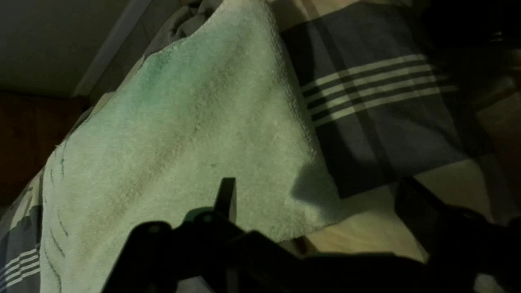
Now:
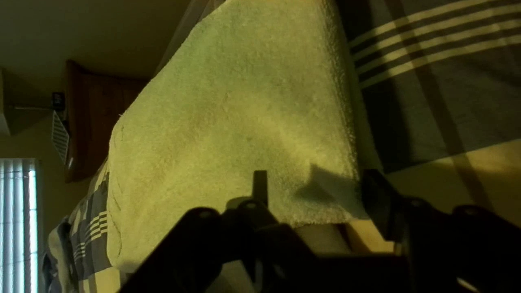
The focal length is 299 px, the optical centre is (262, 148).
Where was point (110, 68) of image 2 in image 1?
[21, 85]
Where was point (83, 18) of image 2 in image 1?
out of view
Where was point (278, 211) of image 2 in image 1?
hidden
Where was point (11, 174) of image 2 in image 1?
out of view
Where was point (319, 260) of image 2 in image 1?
on the gripper
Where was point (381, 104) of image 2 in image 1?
[331, 141]
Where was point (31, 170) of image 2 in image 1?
out of view
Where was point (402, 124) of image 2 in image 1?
[349, 158]
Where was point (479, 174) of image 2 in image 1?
hidden
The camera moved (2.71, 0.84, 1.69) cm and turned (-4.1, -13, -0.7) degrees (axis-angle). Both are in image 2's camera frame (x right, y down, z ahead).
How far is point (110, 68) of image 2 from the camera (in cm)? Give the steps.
In image 1: (21, 85)
Lens distortion: small
Corrected for the turn = (21, 85) rotated by (4.1, 13, 0.7) degrees = (115, 70)
Disparity in x = 115 - 110 = 5 px, too small to triangulate
Estimated depth ~ 202.4 cm
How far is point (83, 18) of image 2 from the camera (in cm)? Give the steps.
In image 1: out of view, so can't triangulate
Estimated depth ~ 162.4 cm
